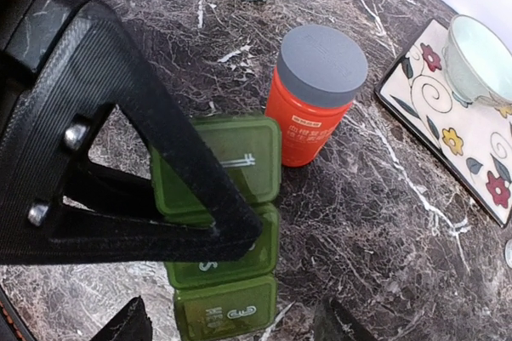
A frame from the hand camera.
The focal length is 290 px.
one word, left or right: which side of the flowered tile is the orange bottle on in the picture?
Answer: left
Seen from the camera, does the flowered tile have to move closer or farther to get over to the orange bottle?
Answer: closer
Quick one: in the image, is the orange bottle down or up from the flowered tile?
Answer: up
